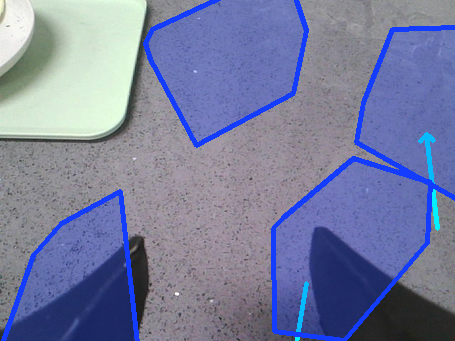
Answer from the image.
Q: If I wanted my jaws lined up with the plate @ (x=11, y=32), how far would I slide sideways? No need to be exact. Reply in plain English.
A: Approximately 25 centimeters left.
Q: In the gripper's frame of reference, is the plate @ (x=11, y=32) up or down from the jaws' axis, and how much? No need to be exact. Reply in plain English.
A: Around 7 centimeters up, I think.
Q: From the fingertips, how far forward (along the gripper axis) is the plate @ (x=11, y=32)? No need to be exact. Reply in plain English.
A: The plate @ (x=11, y=32): 33 centimeters.
